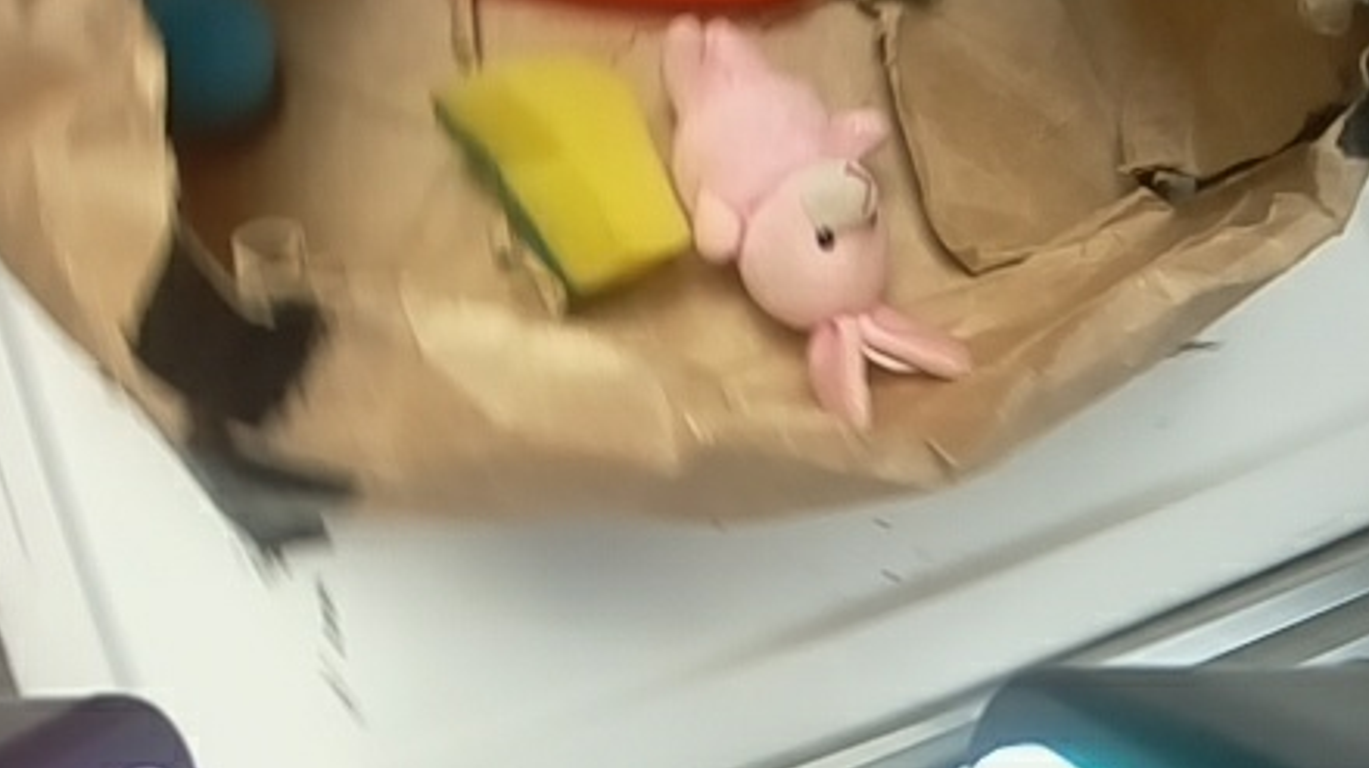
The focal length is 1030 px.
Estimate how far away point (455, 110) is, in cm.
24.0
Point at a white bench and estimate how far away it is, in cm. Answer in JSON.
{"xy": [630, 623], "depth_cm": 26.1}
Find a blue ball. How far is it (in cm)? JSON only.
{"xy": [213, 41], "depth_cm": 24.5}
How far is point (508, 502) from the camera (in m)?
0.166
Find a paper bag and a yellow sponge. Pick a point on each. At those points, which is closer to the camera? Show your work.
Paper bag: pixel (26, 48), depth ≈ 17.3 cm
Yellow sponge: pixel (564, 178), depth ≈ 23.9 cm
Compare the depths: 17.3 < 23.9
Answer: paper bag
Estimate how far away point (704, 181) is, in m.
0.247
